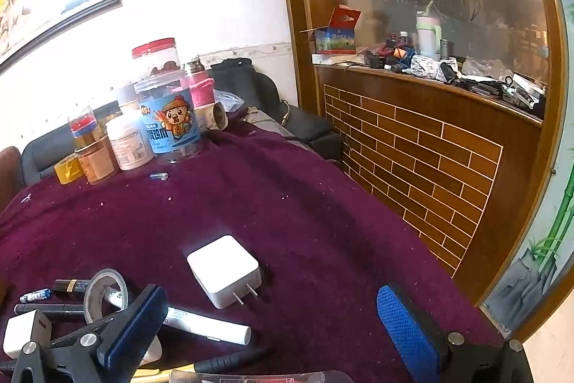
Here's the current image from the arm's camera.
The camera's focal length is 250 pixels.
If the white charger block seen at column 222, row 266 is the reference, is the cardboard box seen at column 335, row 39 farther from the camera or closer? farther
In comparison with the white charger block seen at column 222, row 266, is the purple cloth seen at column 325, row 244 positioned left or right in the photo? right
Hey, how would you shift the purple cloth seen at column 325, row 244 so it ends up where the cardboard box seen at column 335, row 39 is? Use the camera's left/right, up/down and forward/back. 24 centimetres right, 82 centimetres up, 69 centimetres forward
